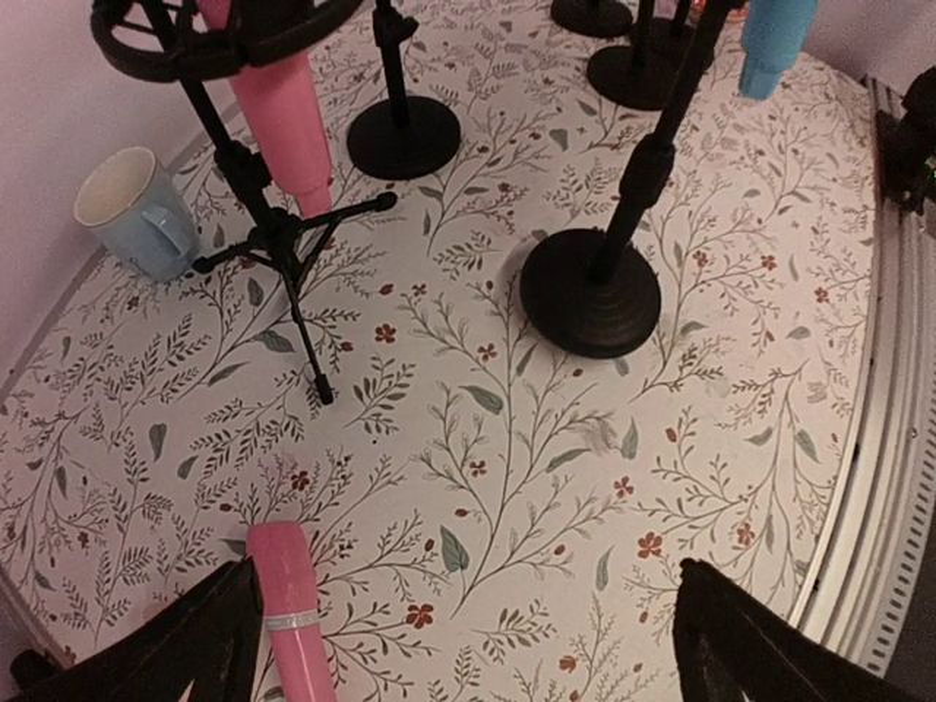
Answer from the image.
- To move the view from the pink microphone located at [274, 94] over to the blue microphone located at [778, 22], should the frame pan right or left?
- right
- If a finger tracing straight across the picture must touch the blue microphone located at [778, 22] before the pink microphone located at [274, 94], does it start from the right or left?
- right
